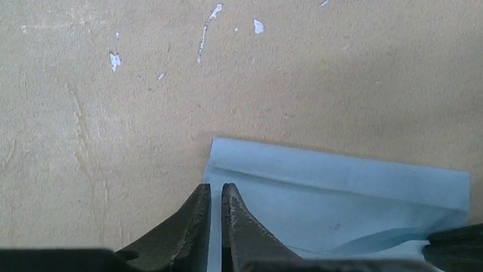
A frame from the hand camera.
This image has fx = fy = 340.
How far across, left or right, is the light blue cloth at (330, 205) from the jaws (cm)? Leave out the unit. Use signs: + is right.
+5.6
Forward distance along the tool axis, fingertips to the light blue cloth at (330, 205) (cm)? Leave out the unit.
0.7
